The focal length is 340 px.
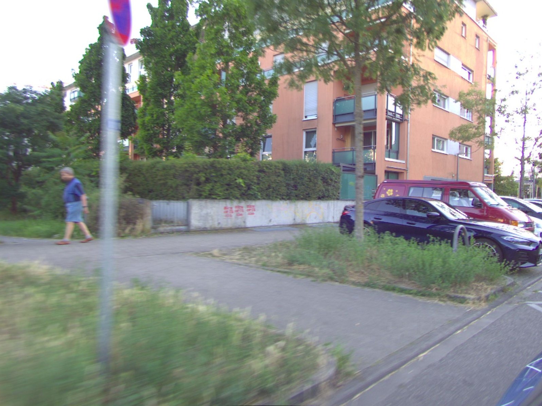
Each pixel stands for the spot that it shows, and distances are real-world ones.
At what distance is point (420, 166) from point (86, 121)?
23537 millimetres

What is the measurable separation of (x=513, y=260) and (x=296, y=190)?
8.32 metres

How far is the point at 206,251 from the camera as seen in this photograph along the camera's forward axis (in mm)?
7371

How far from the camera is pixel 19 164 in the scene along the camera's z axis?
40.2 feet

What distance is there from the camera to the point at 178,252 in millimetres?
7056

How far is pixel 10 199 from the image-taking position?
11.8 m

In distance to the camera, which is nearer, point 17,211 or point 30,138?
point 30,138

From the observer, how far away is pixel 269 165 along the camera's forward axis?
12272 mm

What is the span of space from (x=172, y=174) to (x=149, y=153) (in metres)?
8.36

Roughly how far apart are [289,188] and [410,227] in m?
5.72

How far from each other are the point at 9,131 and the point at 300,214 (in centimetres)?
1075

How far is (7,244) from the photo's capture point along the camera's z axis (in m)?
7.23

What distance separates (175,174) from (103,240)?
329 centimetres

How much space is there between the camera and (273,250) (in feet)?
25.6

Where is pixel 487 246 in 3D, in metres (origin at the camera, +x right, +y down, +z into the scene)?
(3.89, 0.75, 6.08)

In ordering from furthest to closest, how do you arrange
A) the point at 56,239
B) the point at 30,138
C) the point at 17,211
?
the point at 17,211
the point at 30,138
the point at 56,239

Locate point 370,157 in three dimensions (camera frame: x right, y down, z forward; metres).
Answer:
(5.34, -2.35, 18.15)

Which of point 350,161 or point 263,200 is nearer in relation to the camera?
point 263,200

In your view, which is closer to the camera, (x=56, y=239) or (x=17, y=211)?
(x=56, y=239)

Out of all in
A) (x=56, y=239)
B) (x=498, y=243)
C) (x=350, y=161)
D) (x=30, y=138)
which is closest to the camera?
(x=498, y=243)

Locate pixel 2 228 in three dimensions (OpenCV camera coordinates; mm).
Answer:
(-7550, 689, 9387)

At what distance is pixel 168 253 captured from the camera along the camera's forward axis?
6905mm

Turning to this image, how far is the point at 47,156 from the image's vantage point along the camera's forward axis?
498 inches
